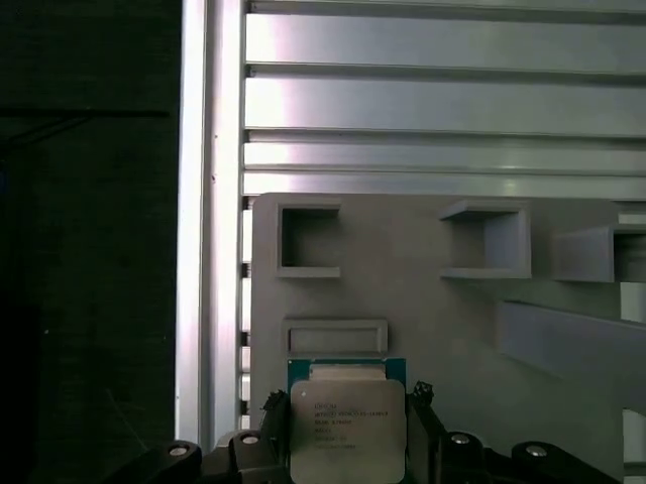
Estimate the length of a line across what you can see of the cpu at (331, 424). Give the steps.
Physical size ≈ 4.3 cm
Edge pixels: (290, 424), (406, 424)
Size in pixels = 406 - 290 = 116 px
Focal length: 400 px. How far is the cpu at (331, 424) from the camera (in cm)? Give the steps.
Distance = focal length · physical size / size in pixels = 400 · 4.3 / 116 = 14.8 cm
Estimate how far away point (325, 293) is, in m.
0.23
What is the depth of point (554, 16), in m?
0.25
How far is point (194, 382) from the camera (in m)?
0.23
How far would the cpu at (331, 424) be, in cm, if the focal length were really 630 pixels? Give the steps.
Distance = focal length · physical size / size in pixels = 630 · 4.3 / 116 = 23.4 cm
